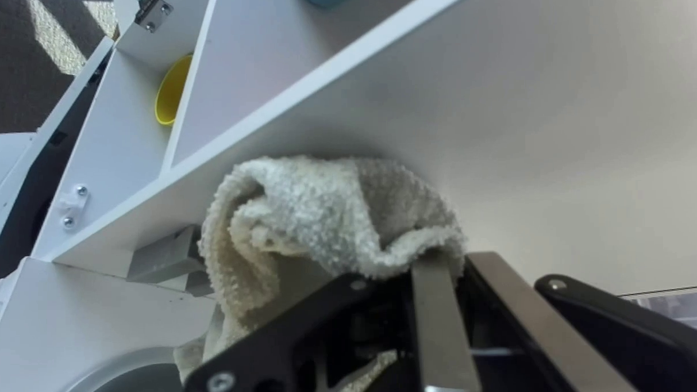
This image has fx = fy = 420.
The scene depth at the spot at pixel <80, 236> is 0.224m.
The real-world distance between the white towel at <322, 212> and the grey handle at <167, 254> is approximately 0.109m.
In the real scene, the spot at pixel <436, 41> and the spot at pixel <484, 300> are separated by 0.069m, point to point.
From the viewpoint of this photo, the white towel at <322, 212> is 0.119m away.
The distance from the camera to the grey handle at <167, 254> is 0.195m.
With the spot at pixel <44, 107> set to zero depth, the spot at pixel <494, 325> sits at -1.187m.
